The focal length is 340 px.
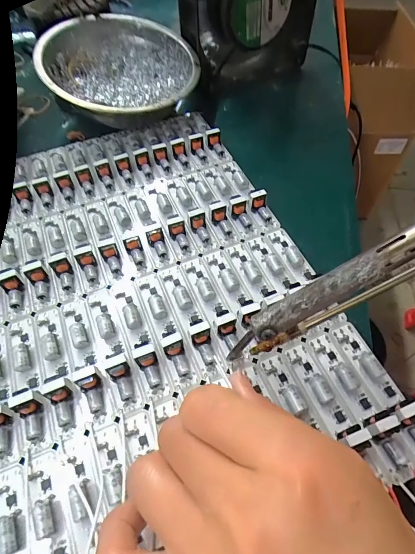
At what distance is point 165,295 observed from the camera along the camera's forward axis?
0.20 meters

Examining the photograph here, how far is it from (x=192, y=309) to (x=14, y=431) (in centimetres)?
10.6

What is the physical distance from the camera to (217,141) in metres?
0.28

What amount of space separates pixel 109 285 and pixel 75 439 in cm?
8.5

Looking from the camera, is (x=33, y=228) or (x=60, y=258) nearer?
(x=60, y=258)

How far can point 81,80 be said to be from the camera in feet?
1.00

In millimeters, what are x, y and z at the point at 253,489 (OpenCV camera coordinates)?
(13, 60, 98)

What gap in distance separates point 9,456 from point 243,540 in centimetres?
12.1

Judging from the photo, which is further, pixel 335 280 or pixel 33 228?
pixel 33 228

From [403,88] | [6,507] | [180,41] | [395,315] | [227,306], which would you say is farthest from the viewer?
[395,315]

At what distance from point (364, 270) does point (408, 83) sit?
895mm

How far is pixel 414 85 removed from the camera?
80.6 centimetres

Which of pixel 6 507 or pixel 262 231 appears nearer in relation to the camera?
pixel 6 507

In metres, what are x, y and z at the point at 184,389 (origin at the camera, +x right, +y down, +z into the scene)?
(-0.012, 0.057, 0.175)

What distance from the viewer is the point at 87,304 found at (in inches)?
7.96

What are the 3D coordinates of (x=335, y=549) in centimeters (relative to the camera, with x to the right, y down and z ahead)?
(3.4, 7.2, 9.0)

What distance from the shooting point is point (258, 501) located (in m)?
0.10

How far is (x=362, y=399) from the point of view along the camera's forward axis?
0.17 meters

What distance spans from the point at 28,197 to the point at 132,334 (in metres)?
0.14

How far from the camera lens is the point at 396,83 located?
2.685 ft

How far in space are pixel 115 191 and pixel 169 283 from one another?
0.09 meters

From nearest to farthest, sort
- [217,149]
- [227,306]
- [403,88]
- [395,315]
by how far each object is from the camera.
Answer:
[227,306] < [217,149] < [403,88] < [395,315]

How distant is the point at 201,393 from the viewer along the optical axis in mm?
122
